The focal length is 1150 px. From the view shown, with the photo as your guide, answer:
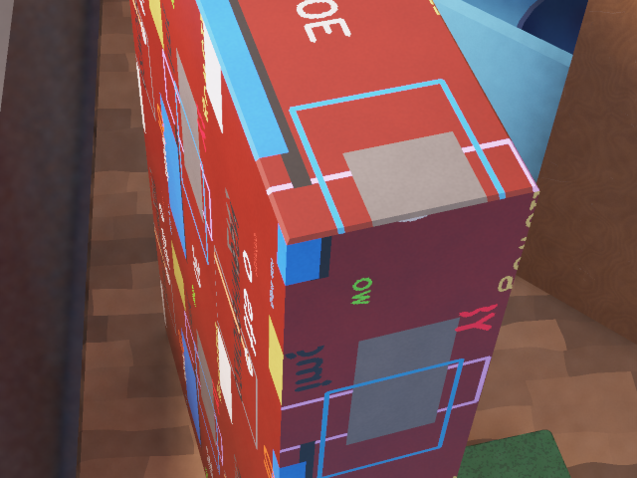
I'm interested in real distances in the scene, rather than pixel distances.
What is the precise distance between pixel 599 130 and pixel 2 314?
25.6 centimetres

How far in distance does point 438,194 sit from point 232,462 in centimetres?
19.3

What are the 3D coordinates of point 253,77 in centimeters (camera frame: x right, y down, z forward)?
(-1.4, -3.5, 24.5)

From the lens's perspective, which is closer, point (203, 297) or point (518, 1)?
point (203, 297)

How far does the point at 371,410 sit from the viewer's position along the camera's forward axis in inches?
10.98

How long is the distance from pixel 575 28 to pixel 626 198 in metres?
0.195

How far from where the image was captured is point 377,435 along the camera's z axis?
0.290m

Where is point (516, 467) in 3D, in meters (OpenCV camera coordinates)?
(0.084, 0.097, 0.488)

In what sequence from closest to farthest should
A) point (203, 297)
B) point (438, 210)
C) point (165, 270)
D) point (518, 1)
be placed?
point (438, 210)
point (203, 297)
point (165, 270)
point (518, 1)

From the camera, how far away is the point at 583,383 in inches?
21.63

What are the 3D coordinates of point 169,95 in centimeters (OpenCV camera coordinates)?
(-4.5, -4.3, 34.6)

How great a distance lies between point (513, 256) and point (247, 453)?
5.24 inches

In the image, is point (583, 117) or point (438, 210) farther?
point (583, 117)

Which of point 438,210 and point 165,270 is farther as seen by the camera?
point 165,270

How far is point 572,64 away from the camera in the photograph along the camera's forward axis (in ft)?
1.558

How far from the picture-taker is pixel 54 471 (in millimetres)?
510

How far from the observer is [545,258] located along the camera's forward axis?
1.847 feet

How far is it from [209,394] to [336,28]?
0.648ft

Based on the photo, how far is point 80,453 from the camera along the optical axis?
51.6 centimetres

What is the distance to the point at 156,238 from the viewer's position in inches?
19.61

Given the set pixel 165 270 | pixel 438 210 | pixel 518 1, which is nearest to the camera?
pixel 438 210

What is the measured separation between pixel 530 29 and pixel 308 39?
0.417 m

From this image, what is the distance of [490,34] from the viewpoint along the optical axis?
511mm
